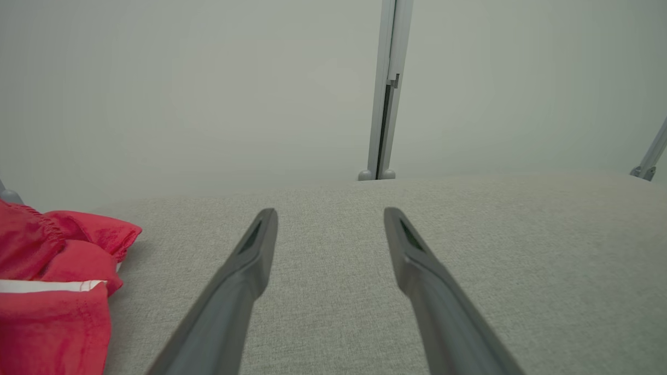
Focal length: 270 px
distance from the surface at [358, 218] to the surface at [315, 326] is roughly 16 cm
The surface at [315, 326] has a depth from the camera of 21 cm.
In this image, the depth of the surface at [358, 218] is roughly 34 cm.
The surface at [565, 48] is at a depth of 70 cm.
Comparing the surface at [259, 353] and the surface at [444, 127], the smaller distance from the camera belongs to the surface at [259, 353].
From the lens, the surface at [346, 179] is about 79 cm away.
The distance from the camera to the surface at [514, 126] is 79 cm.
